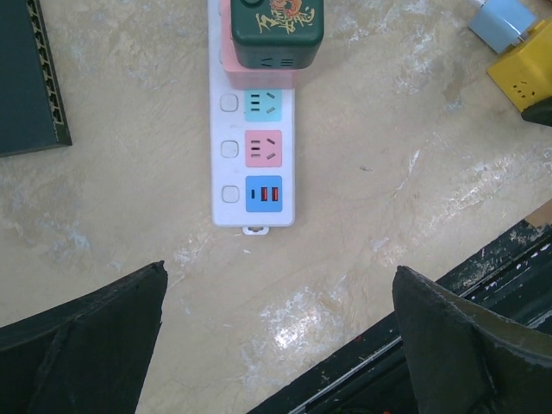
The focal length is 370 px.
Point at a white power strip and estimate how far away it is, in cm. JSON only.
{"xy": [252, 112], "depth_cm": 34.0}
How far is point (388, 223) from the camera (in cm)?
38.4
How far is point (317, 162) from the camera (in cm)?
37.6
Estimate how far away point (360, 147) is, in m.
0.375
